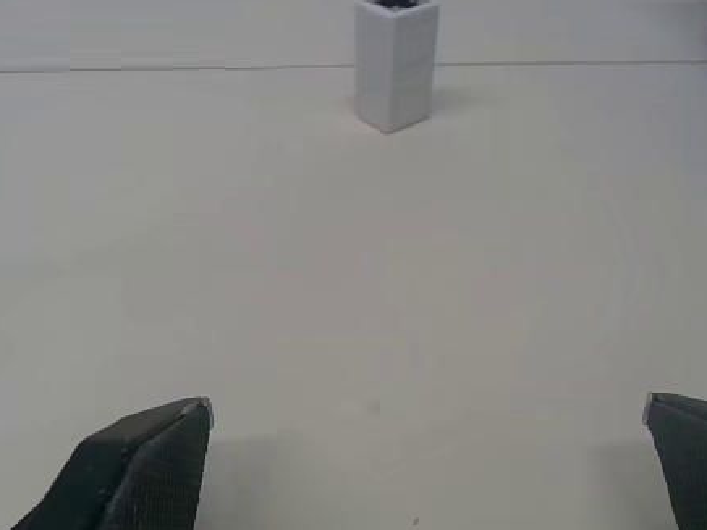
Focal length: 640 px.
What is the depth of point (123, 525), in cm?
6.8
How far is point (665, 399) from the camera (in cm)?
9.7
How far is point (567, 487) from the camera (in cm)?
10.9
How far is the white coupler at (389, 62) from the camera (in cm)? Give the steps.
Physical size ≈ 2.4 cm
Edges: (355, 62), (436, 62)
Size in pixels = 436 − 355 = 81 px
Distance from the camera = focal length × physical size / size in pixels = 640 × 2.4 / 81 = 19.0 cm
